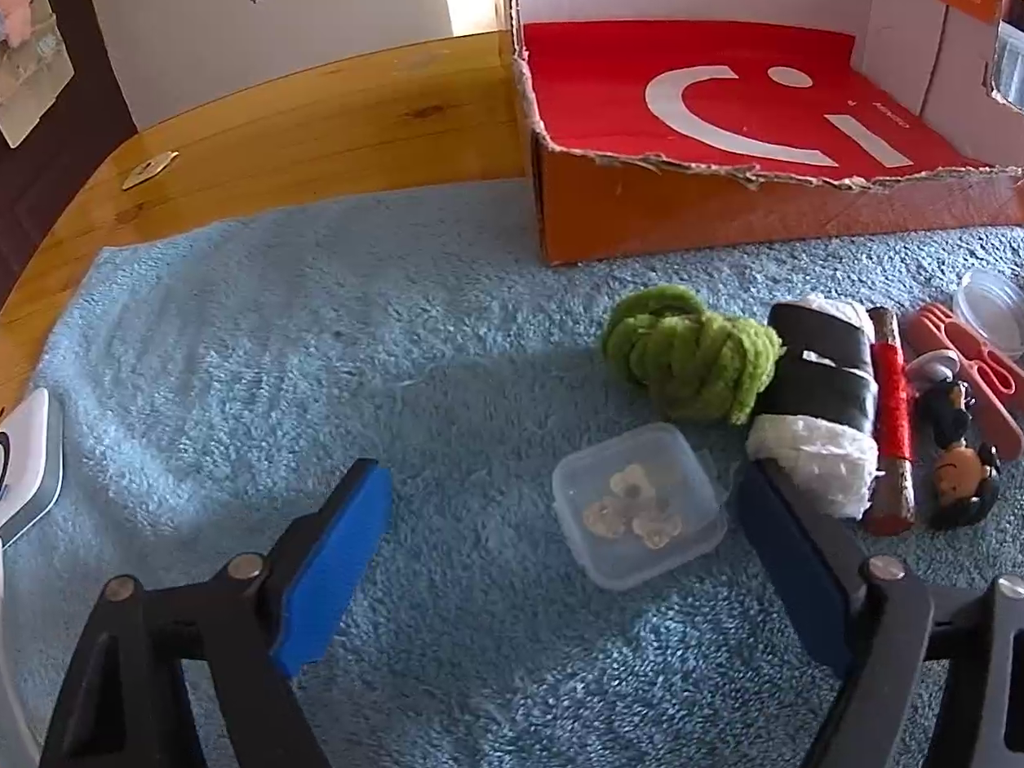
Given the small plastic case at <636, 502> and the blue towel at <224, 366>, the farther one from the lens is the blue towel.
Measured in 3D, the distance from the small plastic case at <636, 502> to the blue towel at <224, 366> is 14.4 cm.
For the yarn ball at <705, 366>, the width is 2.8 cm.
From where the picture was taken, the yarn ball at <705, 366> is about 11.2 cm away.
